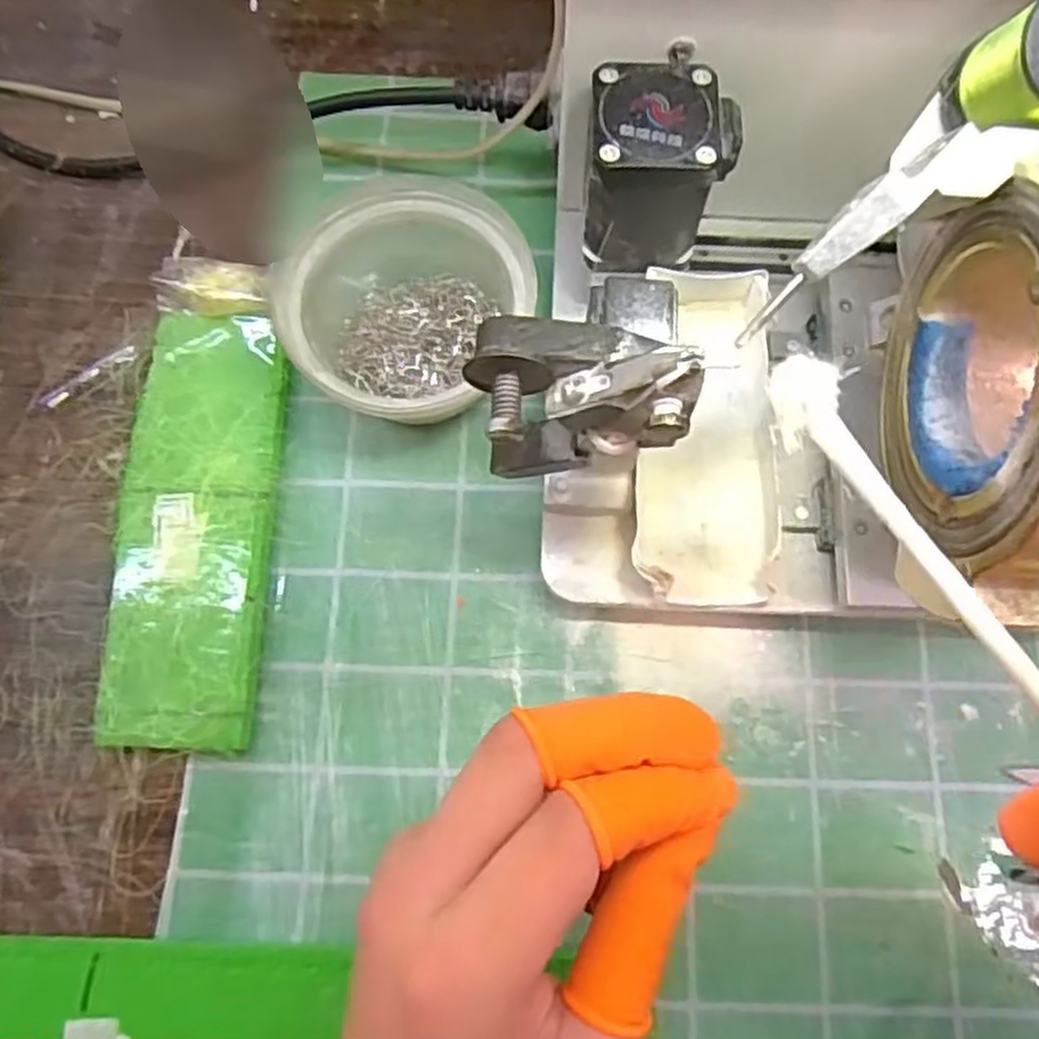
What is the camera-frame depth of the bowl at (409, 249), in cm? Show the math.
Opposite edges: (268, 300), (538, 300)
Actual size across the line of sight ≈ 11.1 cm
Apparent size = 538 - 268 = 270 px
Focal length ≈ 800 px
Distance from the camera = focal length × actual size / apparent size = 800 × 11.1 / 270 = 32.9 cm
